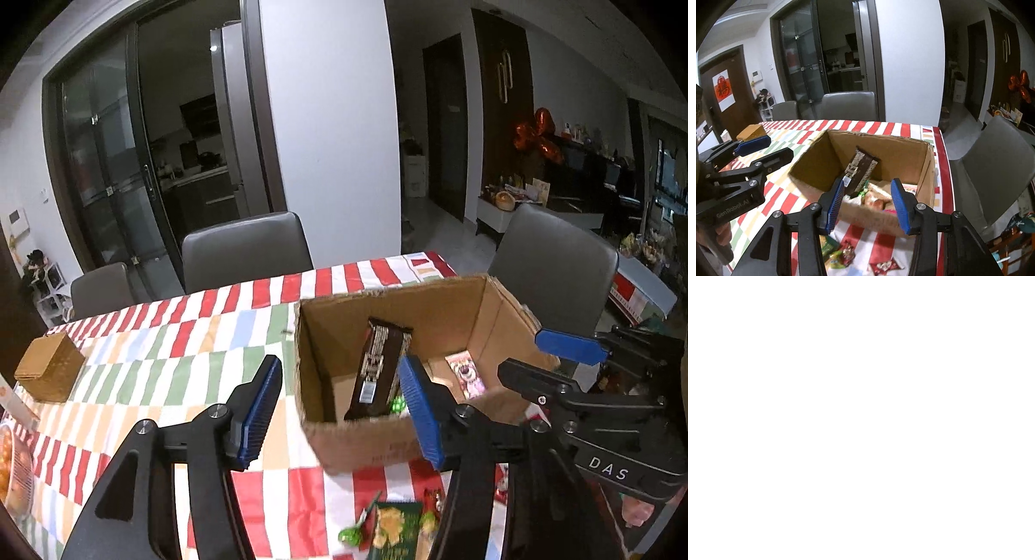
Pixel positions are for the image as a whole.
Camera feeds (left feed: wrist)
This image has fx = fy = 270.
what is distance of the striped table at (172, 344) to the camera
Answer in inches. 17.8
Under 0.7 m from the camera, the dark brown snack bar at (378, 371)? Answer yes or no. yes
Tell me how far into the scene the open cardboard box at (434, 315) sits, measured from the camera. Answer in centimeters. 30.6
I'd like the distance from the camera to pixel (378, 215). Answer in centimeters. 135.9
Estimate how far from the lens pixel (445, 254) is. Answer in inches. 81.0
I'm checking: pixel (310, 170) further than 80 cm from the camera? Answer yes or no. yes
